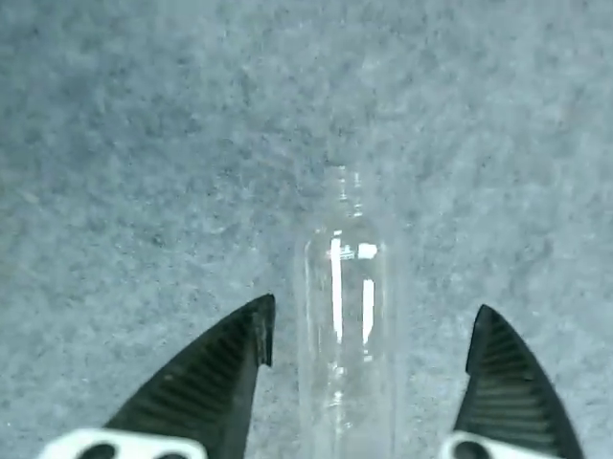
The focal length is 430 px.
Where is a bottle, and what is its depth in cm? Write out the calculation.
Pixel: (346, 317)
Opposite edges: (297, 314), (392, 310)
Apparent span = √((392 - 297)² + (314 - 310)²) = 95 px
True span ≈ 4.0 cm
Distance = focal length × true span / apparent span = 430 × 4.0 / 95 = 18.1 cm
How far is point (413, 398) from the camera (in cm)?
19.3
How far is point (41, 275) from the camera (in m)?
0.169
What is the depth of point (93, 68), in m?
0.151
